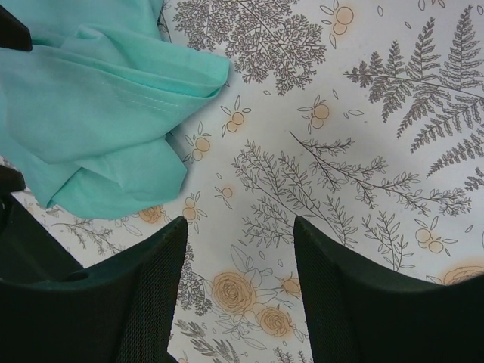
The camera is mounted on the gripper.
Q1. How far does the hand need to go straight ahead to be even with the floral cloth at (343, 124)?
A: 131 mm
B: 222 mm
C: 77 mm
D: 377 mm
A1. C

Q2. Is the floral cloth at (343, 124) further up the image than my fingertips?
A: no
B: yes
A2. B

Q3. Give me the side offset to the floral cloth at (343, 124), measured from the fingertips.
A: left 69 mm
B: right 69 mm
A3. B

